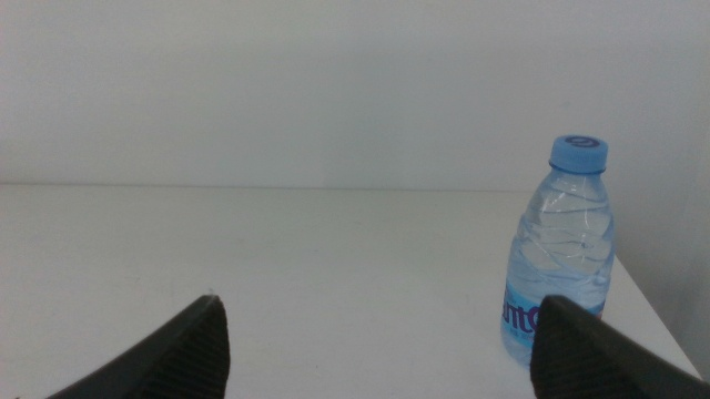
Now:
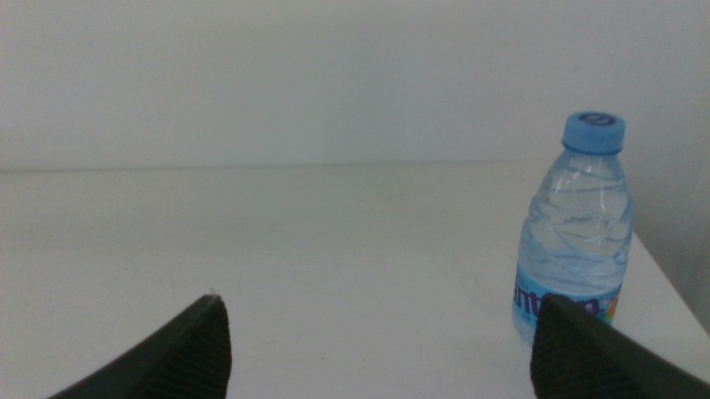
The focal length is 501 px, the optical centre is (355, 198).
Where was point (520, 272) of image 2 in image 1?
[509, 288]
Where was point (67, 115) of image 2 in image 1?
[74, 129]
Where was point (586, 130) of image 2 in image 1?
[571, 151]
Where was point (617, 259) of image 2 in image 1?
[599, 276]
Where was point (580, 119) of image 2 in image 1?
[566, 141]
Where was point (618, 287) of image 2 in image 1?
[601, 305]
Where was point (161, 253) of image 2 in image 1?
[161, 263]
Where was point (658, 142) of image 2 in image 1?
[643, 177]
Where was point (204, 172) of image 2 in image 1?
[205, 189]
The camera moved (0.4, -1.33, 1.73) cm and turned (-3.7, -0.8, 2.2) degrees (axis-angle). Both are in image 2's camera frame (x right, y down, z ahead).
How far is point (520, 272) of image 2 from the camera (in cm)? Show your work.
In image 1: (509, 288)
Lens distortion: small
With the camera's turn undone = (509, 288) rotated by (3.7, 0.8, -2.2) degrees = (518, 249)
Disparity in y = 249 - 272 = -23 px
Pixels from centre = 249 - 198 = 51 px
Depth = (focal length × move down - pixels from centre × move ahead) / disparity = (501 × (-1.33) - 51 × 1.73) / (-23) = (-666.33 - 88.23) / (-23) = -754.56 / (-23) = 32.8 cm
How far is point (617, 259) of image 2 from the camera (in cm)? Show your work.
In image 1: (599, 276)
Lens distortion: small
With the camera's turn undone = (599, 276) rotated by (3.7, 0.8, -2.2) degrees = (608, 234)
Disparity in y = 234 - 259 = -25 px
Pixels from centre = 234 - 198 = 36 px
Depth = (focal length × move down - pixels from centre × move ahead) / disparity = (501 × (-1.33) - 36 × 1.73) / (-25) = (-666.33 - 62.28) / (-25) = -728.61 / (-25) = 29.1 cm
